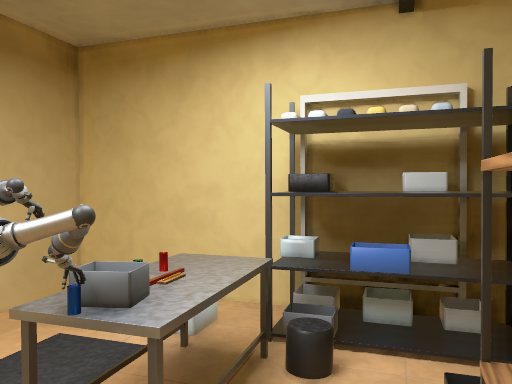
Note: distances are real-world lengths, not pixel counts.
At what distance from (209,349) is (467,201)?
2869 millimetres

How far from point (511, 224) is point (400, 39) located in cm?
213.2

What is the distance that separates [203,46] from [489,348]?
4459 millimetres

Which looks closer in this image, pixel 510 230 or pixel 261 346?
pixel 261 346

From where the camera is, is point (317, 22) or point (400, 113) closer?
point (400, 113)

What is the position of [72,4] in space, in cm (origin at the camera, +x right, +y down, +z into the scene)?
(-192.4, -196.6, 427.5)

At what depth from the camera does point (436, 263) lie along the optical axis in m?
3.70

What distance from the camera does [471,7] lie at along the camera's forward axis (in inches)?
158.90

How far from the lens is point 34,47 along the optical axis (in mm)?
4917

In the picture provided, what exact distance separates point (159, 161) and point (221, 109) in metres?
1.06

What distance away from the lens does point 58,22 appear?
474.6cm

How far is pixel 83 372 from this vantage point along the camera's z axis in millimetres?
3026

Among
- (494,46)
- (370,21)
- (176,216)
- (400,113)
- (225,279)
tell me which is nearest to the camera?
(225,279)

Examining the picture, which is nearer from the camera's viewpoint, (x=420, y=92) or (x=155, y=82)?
(x=420, y=92)

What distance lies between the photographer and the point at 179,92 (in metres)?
5.10

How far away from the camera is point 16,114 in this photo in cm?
468.5

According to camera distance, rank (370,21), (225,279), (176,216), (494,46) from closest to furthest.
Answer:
(225,279), (494,46), (370,21), (176,216)

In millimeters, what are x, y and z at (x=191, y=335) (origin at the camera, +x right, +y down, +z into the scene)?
(-599, 1333, 3789)

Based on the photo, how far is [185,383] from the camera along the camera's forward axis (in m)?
2.88

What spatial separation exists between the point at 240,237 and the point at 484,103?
11.912 ft

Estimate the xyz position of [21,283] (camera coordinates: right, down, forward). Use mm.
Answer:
(-2733, 1066, 4751)

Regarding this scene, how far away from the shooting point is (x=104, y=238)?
18.073 feet

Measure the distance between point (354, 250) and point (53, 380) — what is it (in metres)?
2.47
